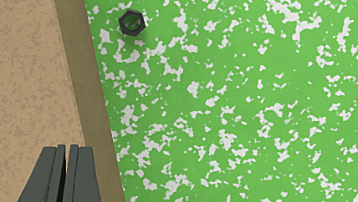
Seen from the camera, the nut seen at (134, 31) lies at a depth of 25 cm.
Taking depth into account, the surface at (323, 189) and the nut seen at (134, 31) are 11 cm apart.
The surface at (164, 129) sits 27 cm from the camera.
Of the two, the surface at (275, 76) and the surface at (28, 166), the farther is the surface at (275, 76).
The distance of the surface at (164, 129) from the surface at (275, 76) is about 5 cm.
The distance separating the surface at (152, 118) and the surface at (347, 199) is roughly 9 cm.
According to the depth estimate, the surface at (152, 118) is 27 cm from the camera.
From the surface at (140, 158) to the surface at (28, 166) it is 10 cm.
